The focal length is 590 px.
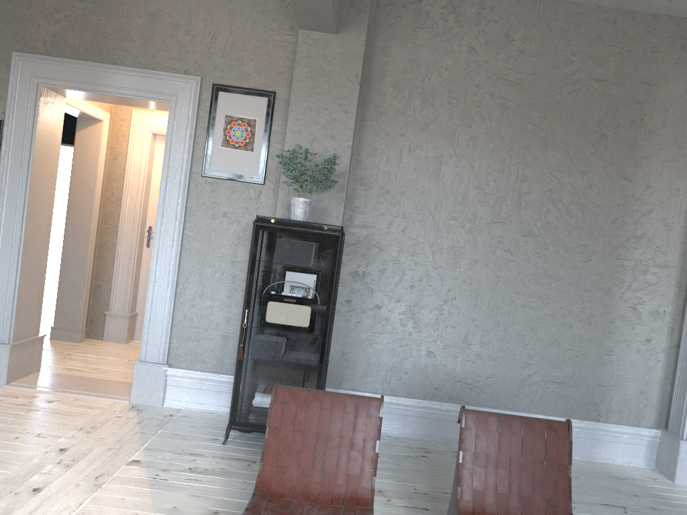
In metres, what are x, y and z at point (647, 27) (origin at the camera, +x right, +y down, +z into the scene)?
(2.02, -1.67, 4.31)

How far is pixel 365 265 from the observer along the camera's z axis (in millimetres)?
4347

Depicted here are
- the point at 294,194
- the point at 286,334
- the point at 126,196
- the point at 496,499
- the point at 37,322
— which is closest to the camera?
the point at 496,499

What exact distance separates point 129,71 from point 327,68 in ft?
4.72

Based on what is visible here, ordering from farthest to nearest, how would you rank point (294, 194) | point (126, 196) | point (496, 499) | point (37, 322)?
point (126, 196), point (37, 322), point (294, 194), point (496, 499)

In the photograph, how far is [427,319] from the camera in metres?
4.37

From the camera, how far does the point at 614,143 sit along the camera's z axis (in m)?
4.34

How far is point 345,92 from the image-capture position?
4.10 meters

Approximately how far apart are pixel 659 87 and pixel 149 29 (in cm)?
371

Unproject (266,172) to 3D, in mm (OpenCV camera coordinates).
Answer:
(-749, -616, 4314)

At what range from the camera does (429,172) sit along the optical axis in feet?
14.2

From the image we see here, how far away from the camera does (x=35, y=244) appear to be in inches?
176

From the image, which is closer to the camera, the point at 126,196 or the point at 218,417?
the point at 218,417

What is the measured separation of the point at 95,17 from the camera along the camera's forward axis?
4261 mm

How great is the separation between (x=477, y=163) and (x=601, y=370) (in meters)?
1.79

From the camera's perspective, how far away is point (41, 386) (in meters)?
4.38

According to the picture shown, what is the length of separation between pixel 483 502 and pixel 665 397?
8.32ft

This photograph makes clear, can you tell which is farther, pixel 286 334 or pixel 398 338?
pixel 398 338

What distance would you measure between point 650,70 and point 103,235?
5.22 metres

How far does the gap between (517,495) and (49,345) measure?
15.9 feet

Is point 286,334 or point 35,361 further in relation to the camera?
point 35,361

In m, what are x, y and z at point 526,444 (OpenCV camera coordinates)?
(0.70, 0.83, 2.63)

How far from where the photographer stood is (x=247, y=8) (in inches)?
168
